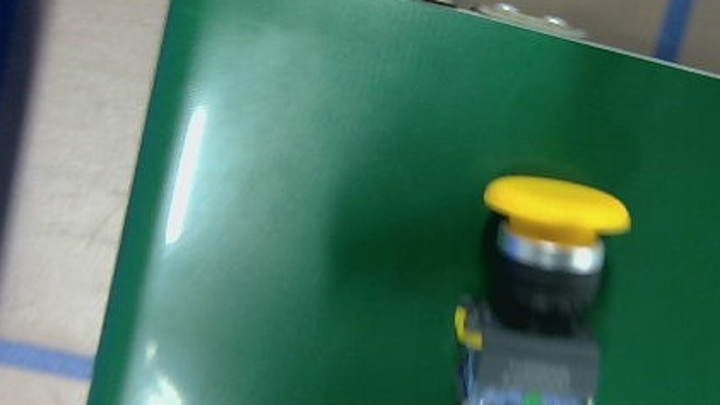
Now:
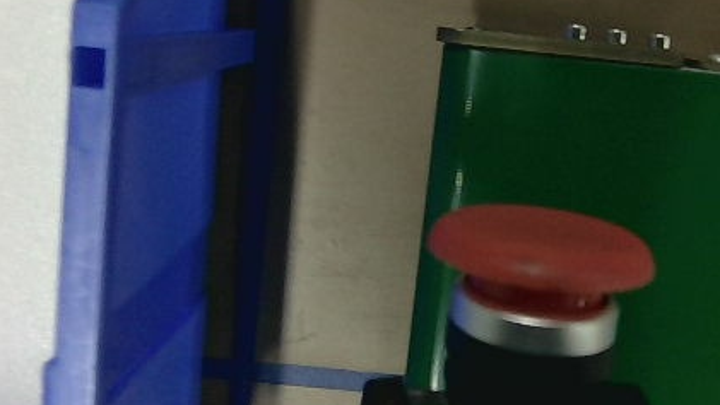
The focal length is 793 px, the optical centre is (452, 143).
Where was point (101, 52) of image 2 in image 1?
out of view
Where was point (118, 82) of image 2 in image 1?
out of view
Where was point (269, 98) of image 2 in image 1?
[7, 11]
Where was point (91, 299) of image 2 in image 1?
out of view
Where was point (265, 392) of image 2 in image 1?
out of view
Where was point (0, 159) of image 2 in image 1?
out of view
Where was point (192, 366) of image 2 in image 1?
out of view
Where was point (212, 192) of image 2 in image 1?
out of view
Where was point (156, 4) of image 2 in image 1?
out of view
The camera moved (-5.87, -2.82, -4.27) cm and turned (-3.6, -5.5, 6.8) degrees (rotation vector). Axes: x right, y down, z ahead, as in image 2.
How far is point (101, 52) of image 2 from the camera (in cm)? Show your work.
In image 1: out of view, so can't triangulate
Depth ~ 19.6 cm
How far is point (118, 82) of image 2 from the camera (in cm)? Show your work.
In image 1: out of view, so can't triangulate
Depth ~ 20.2 cm
